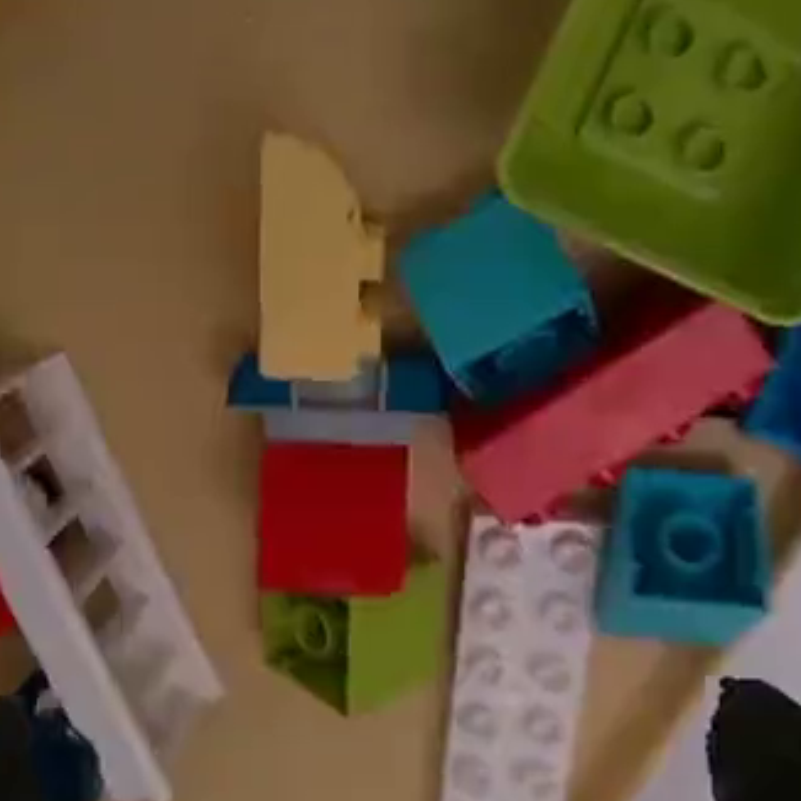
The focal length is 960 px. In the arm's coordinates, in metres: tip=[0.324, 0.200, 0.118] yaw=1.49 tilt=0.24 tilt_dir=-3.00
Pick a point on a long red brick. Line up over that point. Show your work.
Long red brick: at (610, 394)
Spot straight below the gripper: (406, 423)
Gap right in the picture ≈ 0.042 m
Gap up in the picture ≈ 0.010 m
Picture right, in the arm's axes = (cos(yaw), sin(yaw)) = (cos(1.49), sin(1.49)) = (0.081, 0.997)
Picture up, in the arm's axes = (-sin(yaw), cos(yaw)) = (-0.997, 0.081)
Move = gap right × picture right + gap up × picture up = 0.042 × (0.081, 0.997) + 0.010 × (-0.997, 0.081) = (-0.007, 0.043) m
Goal = tip + move = (0.324, 0.200) + (-0.007, 0.043) = (0.317, 0.243) m
Length of the move = √((-0.007)² + 0.043²) = 0.044 m
Lined up already (within 0.02 m)? 0.044 ≥ 0.02, so no
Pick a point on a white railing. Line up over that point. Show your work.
White railing: at (70, 578)
Spot straight below the gripper: (406, 423)
Gap right in the picture ≈ -0.074 m
Gap up in the picture ≈ -0.032 m
Picture right, in the arm's axes = (cos(yaw), sin(yaw)) = (cos(1.49), sin(1.49)) = (0.081, 0.997)
Picture up, in the arm's axes = (-sin(yaw), cos(yaw)) = (-0.997, 0.081)
Move = gap right × picture right + gap up × picture up = -0.074 × (0.081, 0.997) + (-0.032) × (-0.997, 0.081) = (0.026, -0.076) m
Goal = tip + move = (0.324, 0.200) + (0.026, -0.076) = (0.350, 0.124) m
Length of the move = √(0.026² + (-0.076)²) = 0.080 m
Lined up already (within 0.02 m)? 0.080 ≥ 0.02, so no
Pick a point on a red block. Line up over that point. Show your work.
Red block: at (335, 514)
Spot straight below the gripper: (406, 423)
Gap right in the picture ≈ -0.015 m
Gap up in the picture ≈ -0.020 m
Picture right, in the arm's axes = (cos(yaw), sin(yaw)) = (cos(1.49), sin(1.49)) = (0.081, 0.997)
Picture up, in the arm's axes = (-sin(yaw), cos(yaw)) = (-0.997, 0.081)
Move = gap right × picture right + gap up × picture up = -0.015 × (0.081, 0.997) + (-0.020) × (-0.997, 0.081) = (0.019, -0.017) m
Goal = tip + move = (0.324, 0.200) + (0.019, -0.017) = (0.343, 0.183) m
Length of the move = √(0.019² + (-0.017)²) = 0.025 m
Lined up already (within 0.02 m)? 0.025 ≥ 0.02, so no
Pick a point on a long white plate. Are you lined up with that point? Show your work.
Long white plate: at (517, 689)
Spot straight below the gripper: (406, 423)
Gap right in the picture ≈ 0.028 m
Gap up in the picture ≈ -0.072 m
Picture right, in the arm's axes = (cos(yaw), sin(yaw)) = (cos(1.49), sin(1.49)) = (0.081, 0.997)
Picture up, in the arm's axes = (-sin(yaw), cos(yaw)) = (-0.997, 0.081)
Move = gap right × picture right + gap up × picture up = 0.028 × (0.081, 0.997) + (-0.072) × (-0.997, 0.081) = (0.074, 0.022) m
Goal = tip + move = (0.324, 0.200) + (0.074, 0.022) = (0.398, 0.222) m
Length of the move = √(0.074² + 0.022²) = 0.077 m
Lined up (within 0.02 m)? 0.077 ≥ 0.02, so no
